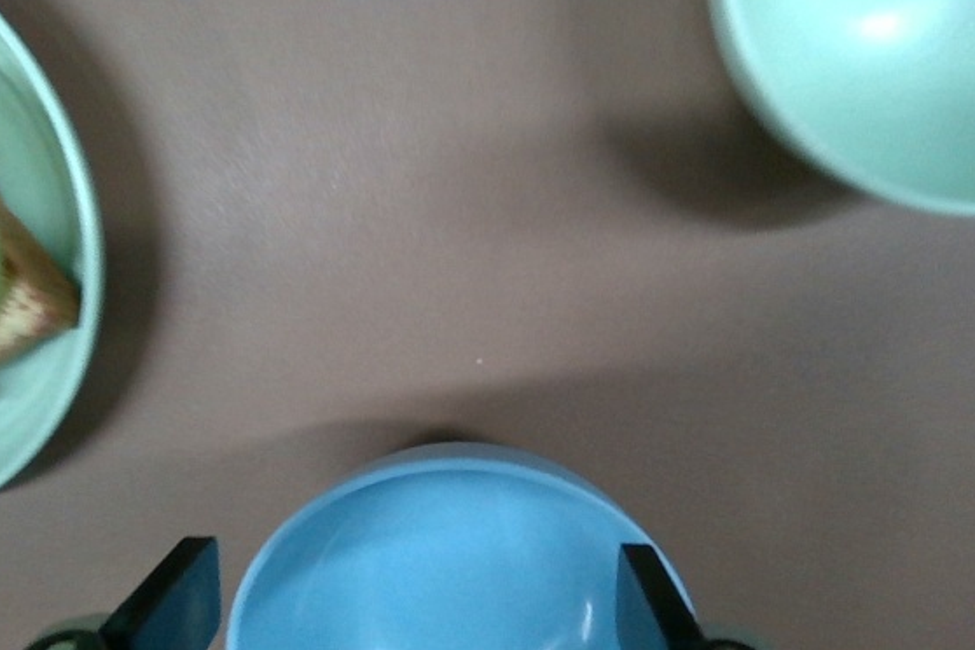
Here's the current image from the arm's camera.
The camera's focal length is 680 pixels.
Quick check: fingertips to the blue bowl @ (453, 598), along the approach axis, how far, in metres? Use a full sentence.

The blue bowl @ (453, 598) lies ahead of the gripper tips, along the gripper axis, by 0.060 m.

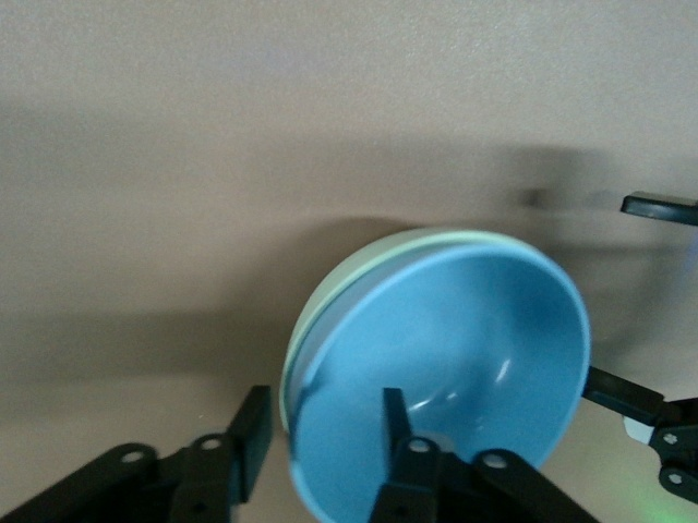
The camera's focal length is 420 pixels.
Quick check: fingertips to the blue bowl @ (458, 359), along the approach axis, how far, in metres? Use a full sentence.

The blue bowl @ (458, 359) lies ahead of the gripper tips, along the gripper axis, by 0.058 m.

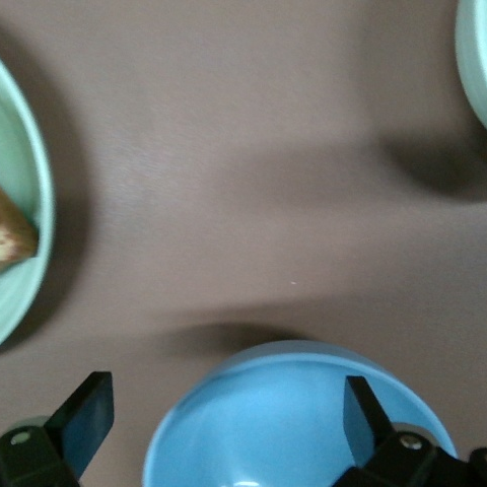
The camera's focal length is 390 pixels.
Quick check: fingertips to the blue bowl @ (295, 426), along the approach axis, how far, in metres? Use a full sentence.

The blue bowl @ (295, 426) lies ahead of the gripper tips, along the gripper axis, by 0.035 m.

